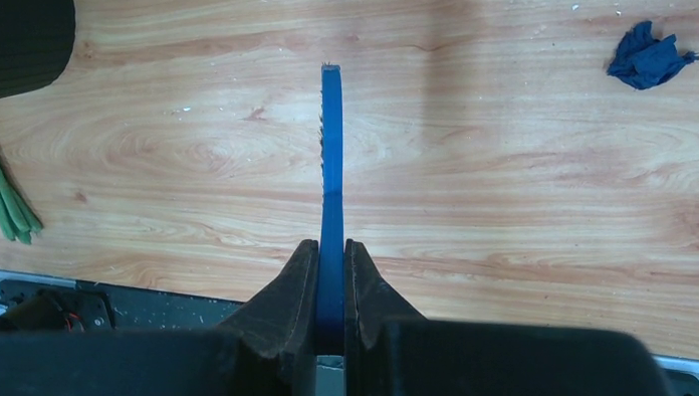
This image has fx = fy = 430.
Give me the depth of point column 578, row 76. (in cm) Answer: Estimated at 30.5 centimeters.
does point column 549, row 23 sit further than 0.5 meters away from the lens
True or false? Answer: false
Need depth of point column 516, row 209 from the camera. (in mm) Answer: Roughly 350 millimeters.
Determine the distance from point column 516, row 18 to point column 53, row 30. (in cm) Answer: They're about 40.6 centimeters apart.
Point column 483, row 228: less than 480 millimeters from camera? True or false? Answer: true
